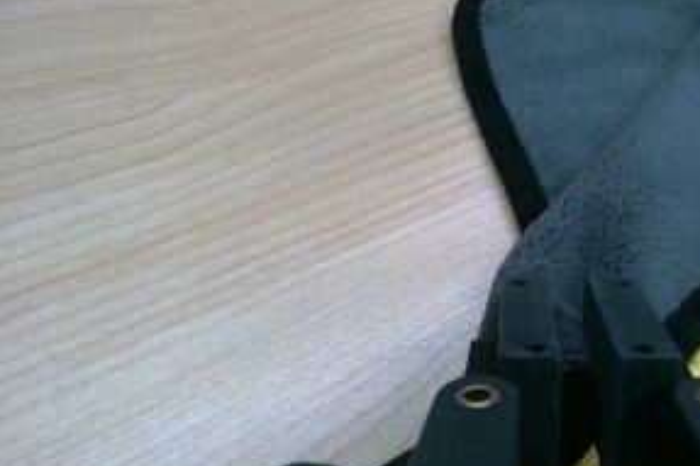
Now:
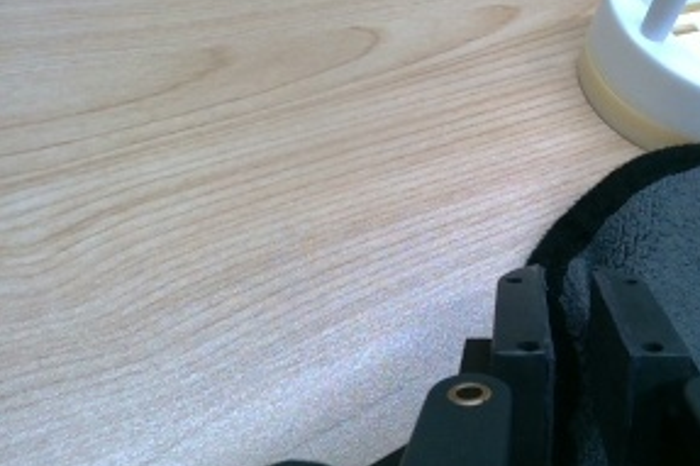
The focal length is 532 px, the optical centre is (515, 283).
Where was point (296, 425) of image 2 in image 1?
[334, 75]
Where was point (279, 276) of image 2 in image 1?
[320, 18]
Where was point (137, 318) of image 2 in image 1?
[245, 34]
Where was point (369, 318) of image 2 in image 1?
[373, 35]
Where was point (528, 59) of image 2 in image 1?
out of view
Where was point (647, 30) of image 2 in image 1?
out of view
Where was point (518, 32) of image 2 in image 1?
out of view
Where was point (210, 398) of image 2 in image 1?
[288, 64]
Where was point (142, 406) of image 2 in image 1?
[253, 67]
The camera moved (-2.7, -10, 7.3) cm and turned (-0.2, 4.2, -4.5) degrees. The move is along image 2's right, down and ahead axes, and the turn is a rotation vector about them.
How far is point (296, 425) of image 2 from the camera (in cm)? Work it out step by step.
Same point in image 1: (334, 75)
Lens distortion: small
Without the rotation = (334, 75) rotated by (0.2, -4.2, 4.5) degrees = (307, 52)
Parallax in y = 52 - 425 = -373 px
Pixels from centre = 52 - 283 = -231 px
Depth = (focal length × move down - pixels from centre × move ahead) / parallax = (532 × (-10) - (-231) × 7.3) / (-373) = (-5320 - (-1686.3)) / (-373) = -3633.7 / (-373) = 9.7 cm
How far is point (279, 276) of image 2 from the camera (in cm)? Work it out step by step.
Same point in image 1: (320, 18)
Lens distortion: small
Without the rotation = (320, 18) rotated by (0.2, -4.2, 4.5) degrees = (297, -9)
Parallax in y = -9 - 276 = -285 px
Pixels from centre = -9 - 283 = -292 px
Depth = (focal length × move down - pixels from centre × move ahead) / parallax = (532 × (-10) - (-292) × 7.3) / (-285) = (-5320 - (-2131.6)) / (-285) = -3188.4 / (-285) = 11.2 cm
